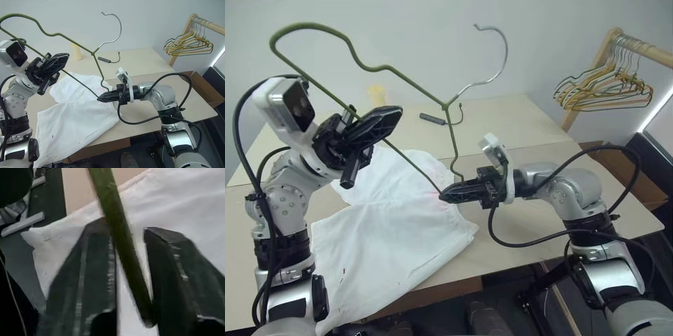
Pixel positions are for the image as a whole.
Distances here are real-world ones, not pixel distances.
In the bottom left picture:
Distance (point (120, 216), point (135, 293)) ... 2 cm
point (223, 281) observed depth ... 7 cm
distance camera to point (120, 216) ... 8 cm
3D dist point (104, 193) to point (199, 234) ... 25 cm
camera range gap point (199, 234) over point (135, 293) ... 22 cm
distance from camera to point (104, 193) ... 8 cm
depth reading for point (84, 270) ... 7 cm
